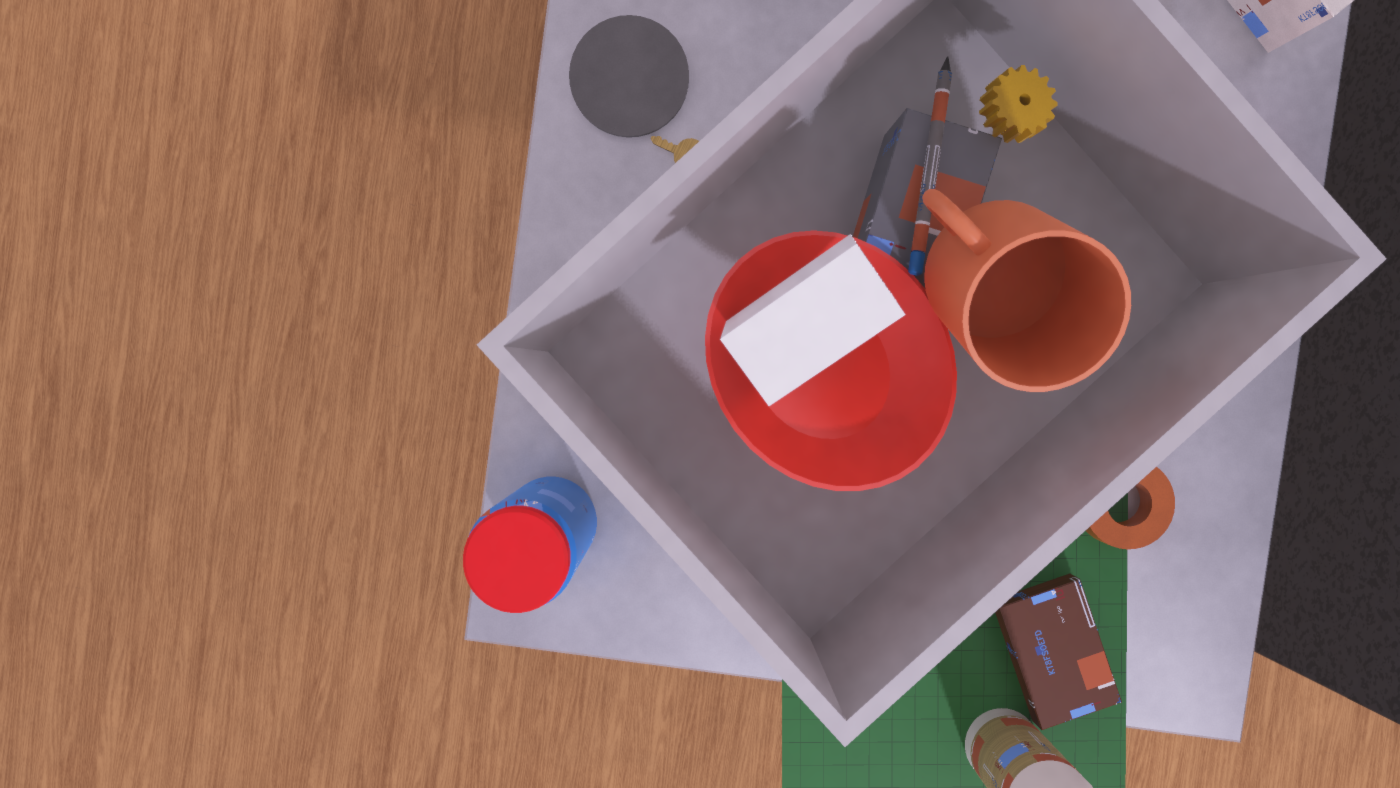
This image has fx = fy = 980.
Tell me if the mug located at x=1026, y=294 is beyond 45 inches from the camera. no
Give the depth of the box located at x=1057, y=652 relative to the camera. Report lengths in inches. Reply in plain English. It's about 27.3 inches away.
The surface at x=49, y=688 is less than 40 inches from camera, true? no
